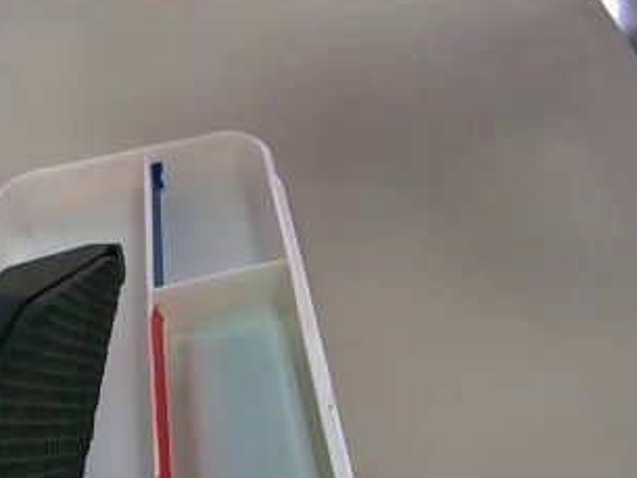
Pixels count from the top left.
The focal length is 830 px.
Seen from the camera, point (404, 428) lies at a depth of one hundred ninety-seven millimetres.
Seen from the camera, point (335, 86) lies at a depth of three hundred one millimetres.
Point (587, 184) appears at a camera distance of two hundred fifty millimetres.
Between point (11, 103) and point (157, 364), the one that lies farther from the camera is point (11, 103).
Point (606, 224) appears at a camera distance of two hundred thirty-seven millimetres.
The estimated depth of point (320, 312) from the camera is two hundred twenty-six millimetres.
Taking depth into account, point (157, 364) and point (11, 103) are one hundred fifty-eight millimetres apart.
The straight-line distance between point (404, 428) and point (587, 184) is one hundred three millimetres.
